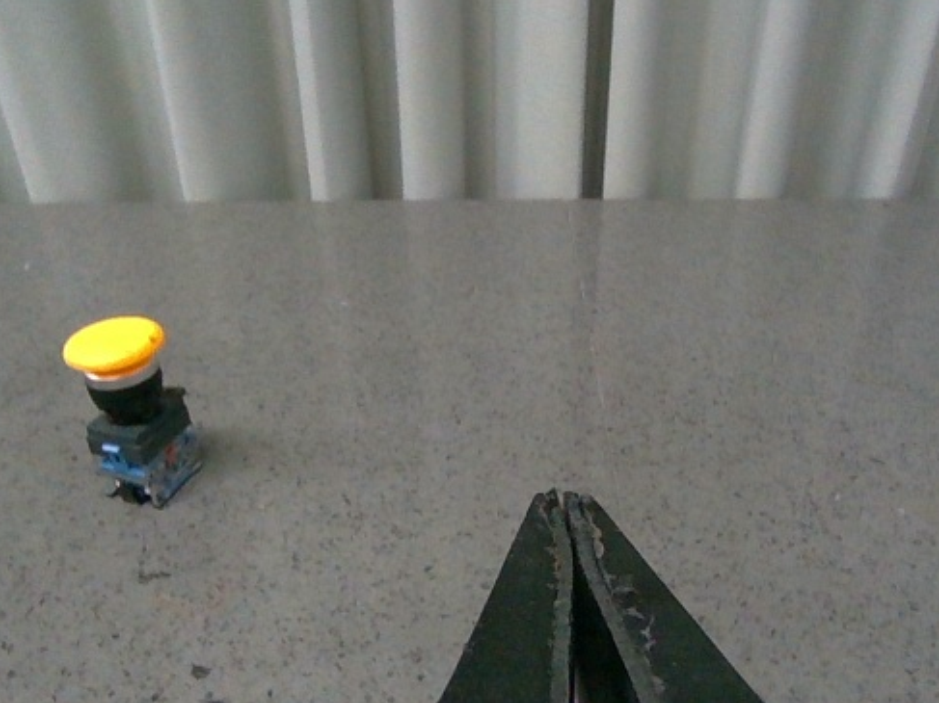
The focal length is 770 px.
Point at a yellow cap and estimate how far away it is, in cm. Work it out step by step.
Position in the image: (118, 345)
Edge pixels: (64, 346), (160, 346)
Span in the image = 160 - 64 = 96 px
True span ≈ 3.8 cm
Distance from the camera = focal length * true span / span in the image = 770 * 3.8 / 96 = 30.5 cm
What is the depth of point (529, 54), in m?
0.65
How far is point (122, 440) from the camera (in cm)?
32.3
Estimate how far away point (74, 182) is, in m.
0.71
